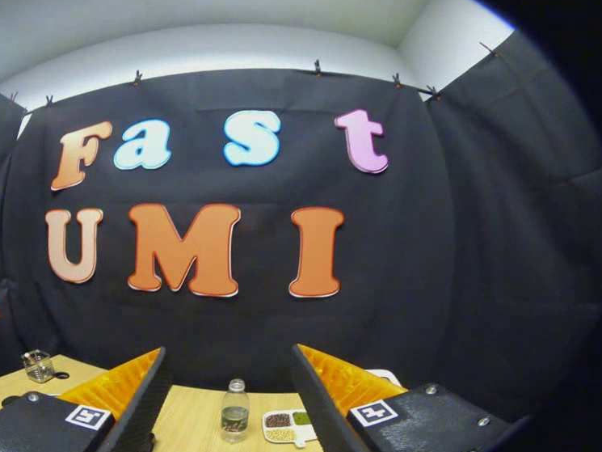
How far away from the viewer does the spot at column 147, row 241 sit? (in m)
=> 0.623m
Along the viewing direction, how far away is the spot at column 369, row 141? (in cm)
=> 76.3cm
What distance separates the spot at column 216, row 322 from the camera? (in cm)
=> 65.0cm
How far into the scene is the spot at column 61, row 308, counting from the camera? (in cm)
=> 53.9cm
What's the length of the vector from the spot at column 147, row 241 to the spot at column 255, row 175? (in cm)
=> 37.2cm
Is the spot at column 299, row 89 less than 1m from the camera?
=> yes
